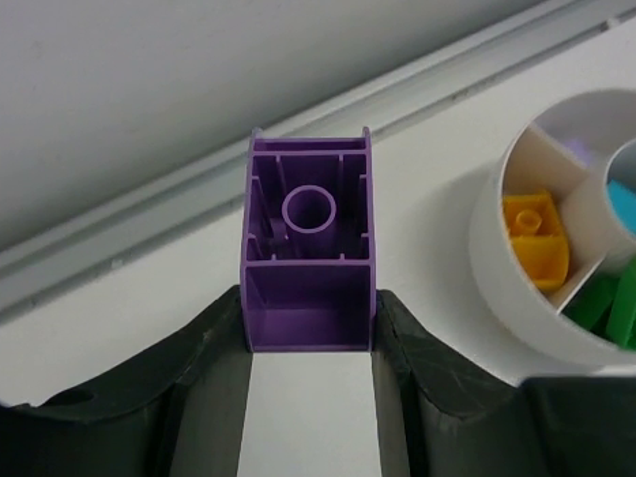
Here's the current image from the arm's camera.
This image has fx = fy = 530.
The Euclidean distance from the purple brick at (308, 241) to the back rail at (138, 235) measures 28.2 cm.
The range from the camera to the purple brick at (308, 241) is 13.6 cm.
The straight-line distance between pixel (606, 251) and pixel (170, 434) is 24.2 cm.
